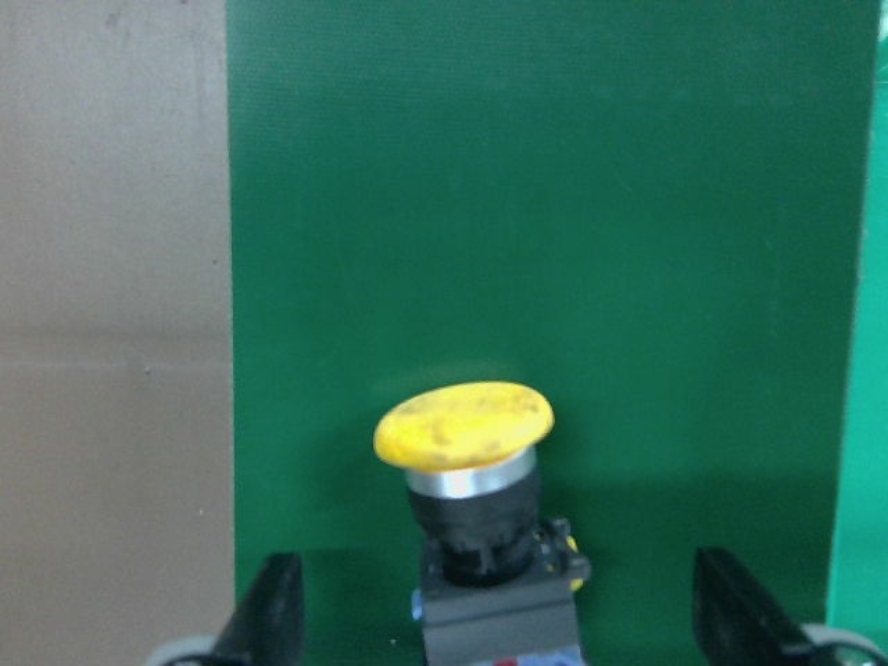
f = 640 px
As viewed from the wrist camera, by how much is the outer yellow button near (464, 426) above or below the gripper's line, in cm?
4.1 up
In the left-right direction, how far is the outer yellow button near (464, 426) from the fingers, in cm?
0.8 to the left
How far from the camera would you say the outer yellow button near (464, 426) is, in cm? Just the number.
13.6
